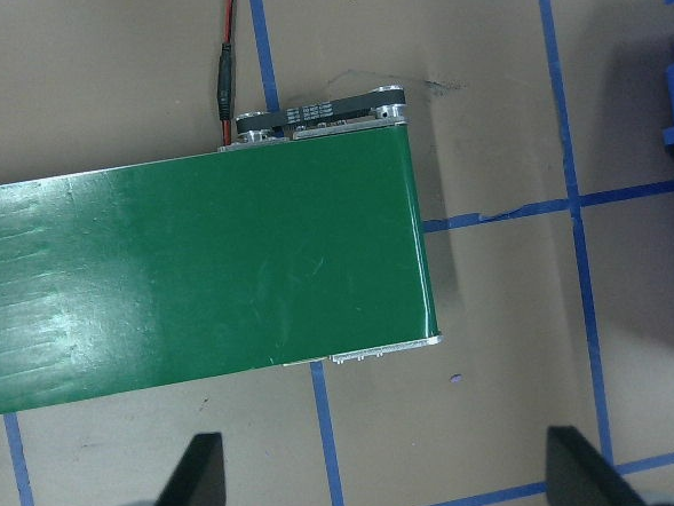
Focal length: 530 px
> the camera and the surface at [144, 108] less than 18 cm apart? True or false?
False.
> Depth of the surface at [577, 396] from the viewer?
45.7 cm.
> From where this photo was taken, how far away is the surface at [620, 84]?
44.4 cm.
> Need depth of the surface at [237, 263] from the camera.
36.3 cm.
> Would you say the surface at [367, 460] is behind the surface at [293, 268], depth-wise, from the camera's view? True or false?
True.
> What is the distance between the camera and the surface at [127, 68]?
41.3 cm.
